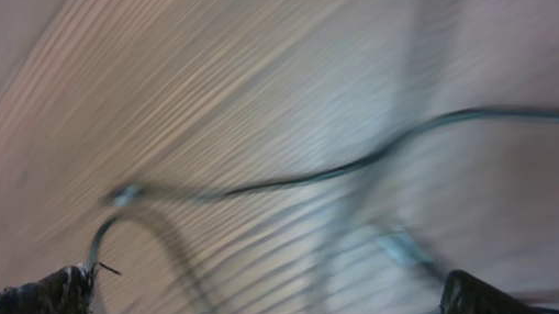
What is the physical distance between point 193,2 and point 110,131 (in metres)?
0.126

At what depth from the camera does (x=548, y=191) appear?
174 mm

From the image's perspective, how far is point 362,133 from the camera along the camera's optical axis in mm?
209

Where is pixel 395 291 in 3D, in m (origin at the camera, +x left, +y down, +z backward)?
(-0.067, 0.078, -0.206)

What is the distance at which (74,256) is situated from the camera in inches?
12.65

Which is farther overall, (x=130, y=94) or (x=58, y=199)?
(x=58, y=199)

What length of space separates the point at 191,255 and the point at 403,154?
6.60 inches

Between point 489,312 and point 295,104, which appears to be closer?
point 489,312

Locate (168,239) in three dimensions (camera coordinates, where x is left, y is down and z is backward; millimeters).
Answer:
(86, 64, -274)

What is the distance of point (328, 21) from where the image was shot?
213 millimetres

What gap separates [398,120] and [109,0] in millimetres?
246

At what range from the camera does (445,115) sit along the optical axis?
0.625 ft

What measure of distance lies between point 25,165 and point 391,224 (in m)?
0.346

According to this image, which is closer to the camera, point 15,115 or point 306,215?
point 306,215

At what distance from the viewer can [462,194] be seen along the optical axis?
0.189 meters

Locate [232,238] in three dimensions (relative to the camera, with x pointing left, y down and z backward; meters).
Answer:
(0.033, 0.057, -0.250)

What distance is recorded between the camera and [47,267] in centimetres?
33.9

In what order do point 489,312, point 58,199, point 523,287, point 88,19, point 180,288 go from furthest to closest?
point 58,199 > point 88,19 > point 180,288 > point 523,287 > point 489,312

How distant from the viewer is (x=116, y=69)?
285 mm

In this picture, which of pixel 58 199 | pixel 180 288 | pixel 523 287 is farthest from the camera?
pixel 58 199

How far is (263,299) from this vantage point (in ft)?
0.796

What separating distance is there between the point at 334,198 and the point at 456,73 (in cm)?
9.6

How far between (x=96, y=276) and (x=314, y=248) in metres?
0.210
